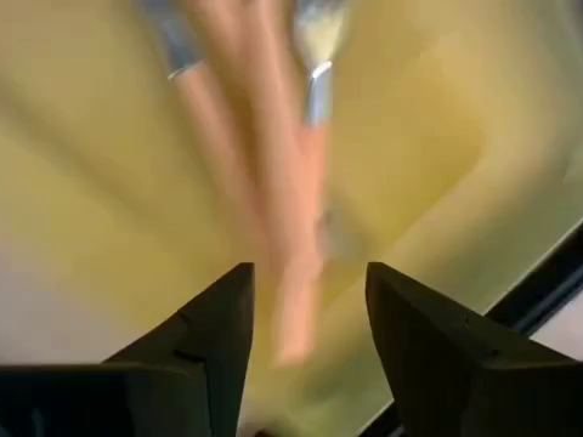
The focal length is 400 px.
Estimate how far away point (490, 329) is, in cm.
6.9
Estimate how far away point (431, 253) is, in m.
0.226
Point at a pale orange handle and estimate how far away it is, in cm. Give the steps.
Pixel: (196, 80)
Opposite edges: (190, 68), (270, 256)
Size in the image = sqrt((270 - 190)**2 + (256 - 68)**2) = 204 px
Physical size ~ 9.1 cm
Distance = focal length * physical size / size in the image = 400 * 9.1 / 204 = 17.8 cm
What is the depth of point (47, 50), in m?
0.155
